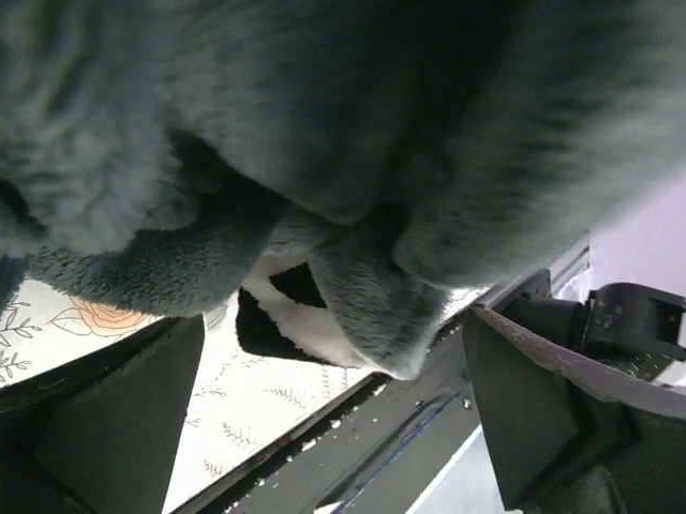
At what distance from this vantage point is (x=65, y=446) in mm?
74

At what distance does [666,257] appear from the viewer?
679mm

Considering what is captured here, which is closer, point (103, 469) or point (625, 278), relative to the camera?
point (103, 469)

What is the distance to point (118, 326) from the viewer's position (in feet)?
0.64

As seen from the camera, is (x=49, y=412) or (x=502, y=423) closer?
(x=49, y=412)

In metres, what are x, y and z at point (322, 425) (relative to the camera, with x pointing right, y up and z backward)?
(-0.014, -0.108, -0.298)

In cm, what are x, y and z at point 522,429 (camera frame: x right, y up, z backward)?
(4.0, -3.9, -10.3)

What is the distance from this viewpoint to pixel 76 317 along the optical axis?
0.599 feet

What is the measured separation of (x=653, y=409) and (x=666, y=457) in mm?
12

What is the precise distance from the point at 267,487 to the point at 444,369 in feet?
0.64

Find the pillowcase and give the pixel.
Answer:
[313,129]

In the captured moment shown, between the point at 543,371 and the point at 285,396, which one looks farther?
the point at 285,396

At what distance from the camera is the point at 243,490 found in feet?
0.83

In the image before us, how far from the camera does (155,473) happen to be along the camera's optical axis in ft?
0.36

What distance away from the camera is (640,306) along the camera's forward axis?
0.41 meters

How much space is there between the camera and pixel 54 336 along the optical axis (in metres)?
0.18

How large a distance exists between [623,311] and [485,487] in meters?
0.22

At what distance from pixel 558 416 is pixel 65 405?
3.41 inches
